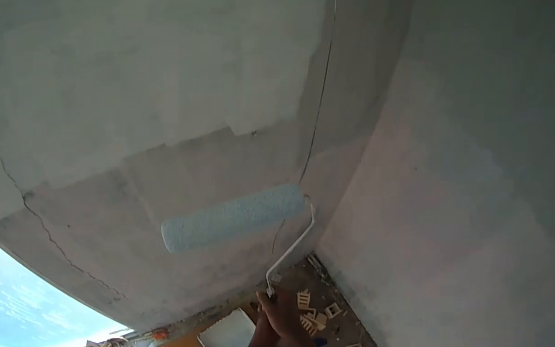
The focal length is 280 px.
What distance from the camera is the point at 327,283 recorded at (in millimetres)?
2421

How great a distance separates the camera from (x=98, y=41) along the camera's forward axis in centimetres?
39.0

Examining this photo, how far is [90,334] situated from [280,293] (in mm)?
1937

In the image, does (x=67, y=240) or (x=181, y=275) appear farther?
(x=181, y=275)

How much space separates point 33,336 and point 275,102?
2114 mm

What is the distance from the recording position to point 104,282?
1.00 meters

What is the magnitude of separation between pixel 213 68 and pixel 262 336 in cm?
60.9

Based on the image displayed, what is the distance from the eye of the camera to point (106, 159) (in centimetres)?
60.1

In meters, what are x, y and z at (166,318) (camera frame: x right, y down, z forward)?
(-0.795, 1.132, 1.805)

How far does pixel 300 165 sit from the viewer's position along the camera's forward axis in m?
1.19

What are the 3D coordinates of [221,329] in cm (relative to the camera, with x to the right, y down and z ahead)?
(-25.6, 82.8, 128.7)

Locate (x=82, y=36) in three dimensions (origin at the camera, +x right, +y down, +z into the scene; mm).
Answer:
(-340, -252, 364)

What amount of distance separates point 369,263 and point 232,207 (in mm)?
1677

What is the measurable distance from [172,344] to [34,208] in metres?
1.06

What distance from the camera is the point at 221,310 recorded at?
6.860ft

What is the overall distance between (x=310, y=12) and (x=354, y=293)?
2112 millimetres

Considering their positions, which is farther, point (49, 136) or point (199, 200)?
point (199, 200)

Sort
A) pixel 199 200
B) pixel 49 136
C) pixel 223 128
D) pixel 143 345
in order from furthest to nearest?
pixel 143 345
pixel 199 200
pixel 223 128
pixel 49 136

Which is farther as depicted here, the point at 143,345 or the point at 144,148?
the point at 143,345

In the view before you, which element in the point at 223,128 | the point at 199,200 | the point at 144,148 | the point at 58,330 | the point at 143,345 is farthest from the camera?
the point at 143,345

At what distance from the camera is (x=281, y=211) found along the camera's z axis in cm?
44.0

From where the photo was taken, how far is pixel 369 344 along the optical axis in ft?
6.86

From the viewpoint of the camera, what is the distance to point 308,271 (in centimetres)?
248.0
